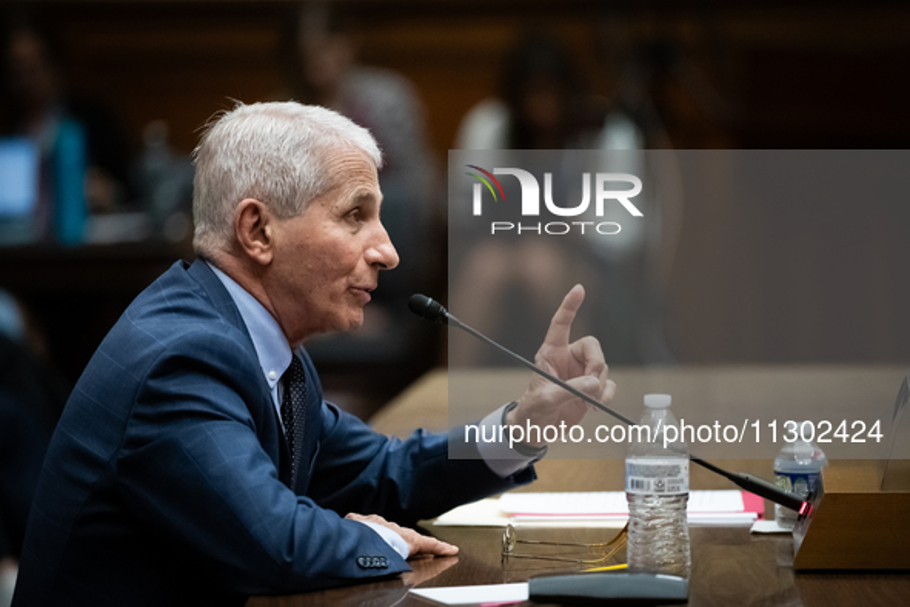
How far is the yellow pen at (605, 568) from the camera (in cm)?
344.9
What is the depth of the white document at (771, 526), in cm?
359.5
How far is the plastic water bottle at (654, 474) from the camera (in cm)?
346.4
